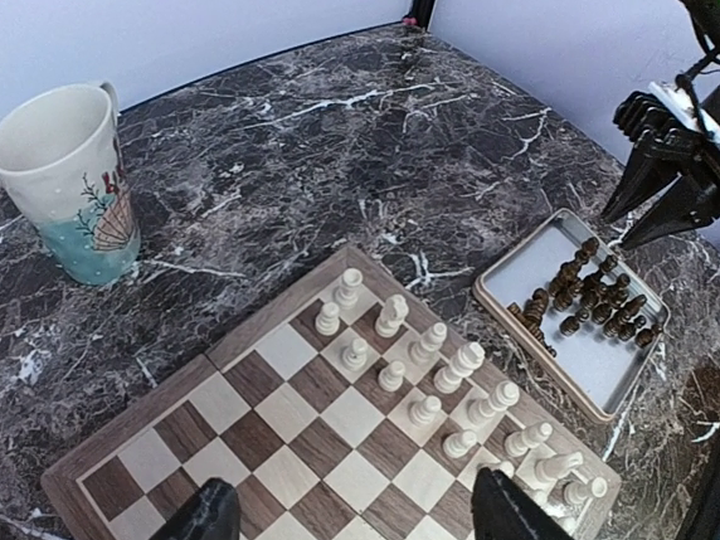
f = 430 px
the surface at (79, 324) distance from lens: 0.29 m
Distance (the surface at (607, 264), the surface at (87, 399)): 0.44 m
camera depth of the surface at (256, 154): 0.42 m
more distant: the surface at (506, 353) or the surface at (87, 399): The surface at (506, 353)
